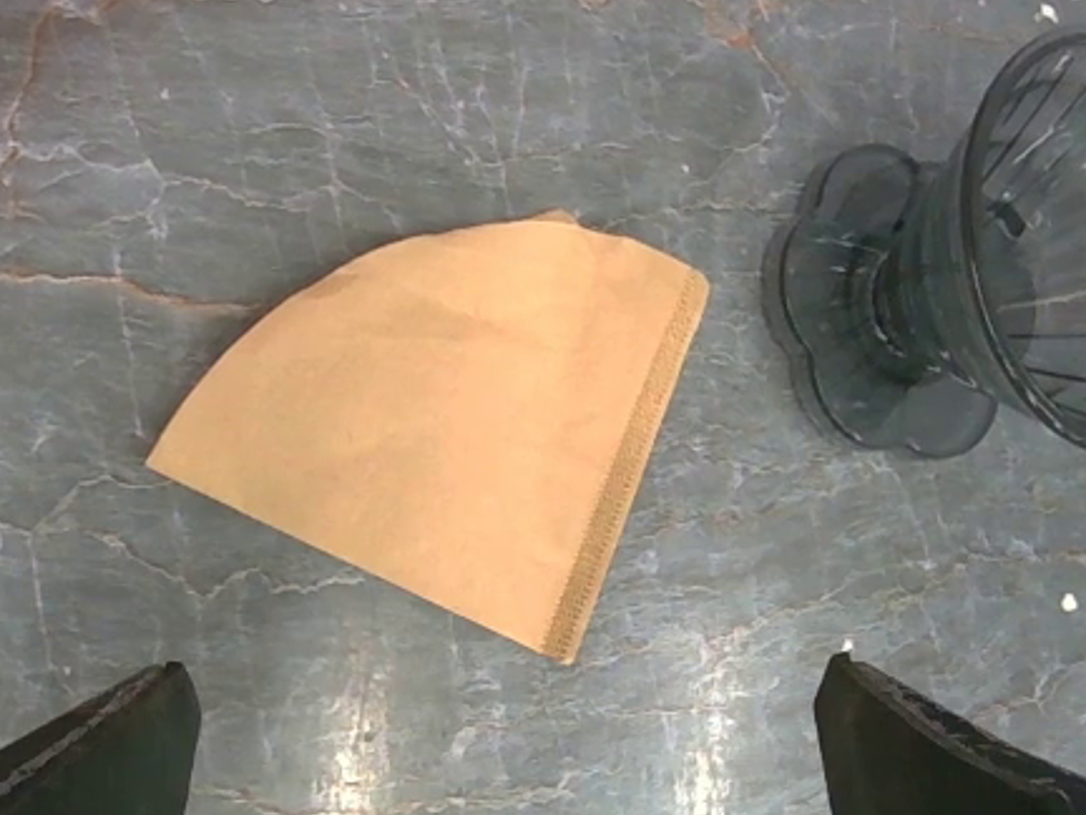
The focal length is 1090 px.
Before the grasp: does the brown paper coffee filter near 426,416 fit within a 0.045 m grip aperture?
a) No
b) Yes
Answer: a
